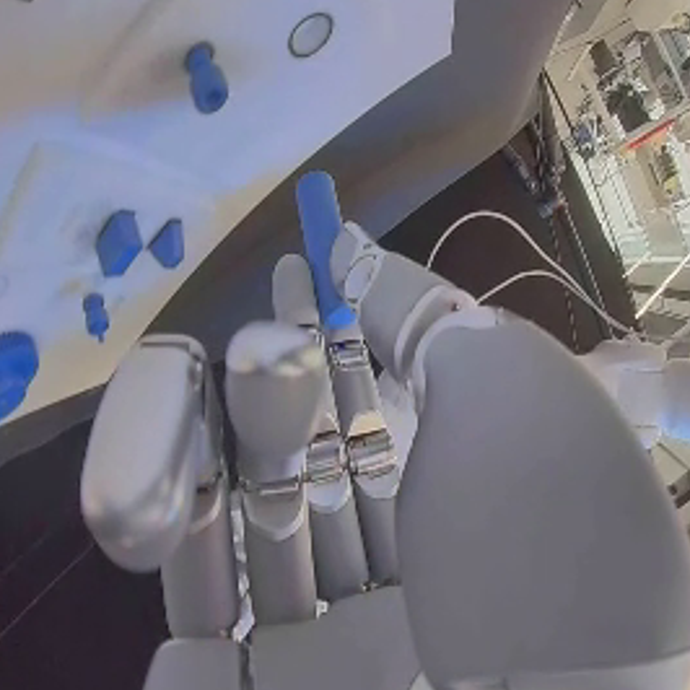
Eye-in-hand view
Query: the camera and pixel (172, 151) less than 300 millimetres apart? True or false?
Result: True.
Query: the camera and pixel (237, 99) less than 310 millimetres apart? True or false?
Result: True.
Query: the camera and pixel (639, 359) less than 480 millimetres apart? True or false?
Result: True.
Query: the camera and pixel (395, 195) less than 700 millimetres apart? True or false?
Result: True.
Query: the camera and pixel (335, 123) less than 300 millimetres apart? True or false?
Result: True.
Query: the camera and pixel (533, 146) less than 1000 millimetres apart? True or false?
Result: True.
